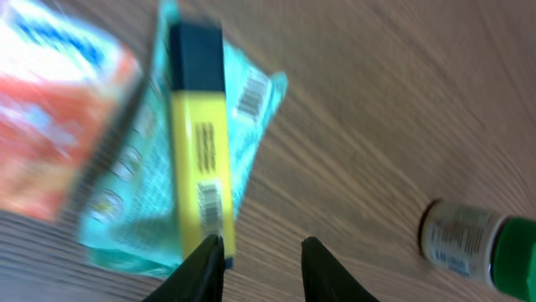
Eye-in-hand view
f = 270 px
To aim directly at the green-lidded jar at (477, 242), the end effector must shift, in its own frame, down.
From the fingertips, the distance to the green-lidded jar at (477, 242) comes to 23 centimetres.
